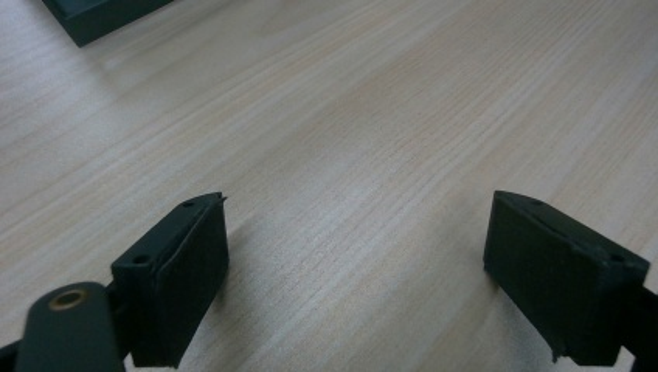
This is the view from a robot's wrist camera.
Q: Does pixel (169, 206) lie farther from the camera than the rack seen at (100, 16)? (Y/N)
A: N
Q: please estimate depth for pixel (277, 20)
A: 161 mm
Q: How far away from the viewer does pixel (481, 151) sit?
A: 125 mm
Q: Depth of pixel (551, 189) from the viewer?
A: 117 mm
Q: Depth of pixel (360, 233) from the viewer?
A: 109 mm
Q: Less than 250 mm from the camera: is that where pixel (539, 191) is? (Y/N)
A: Y
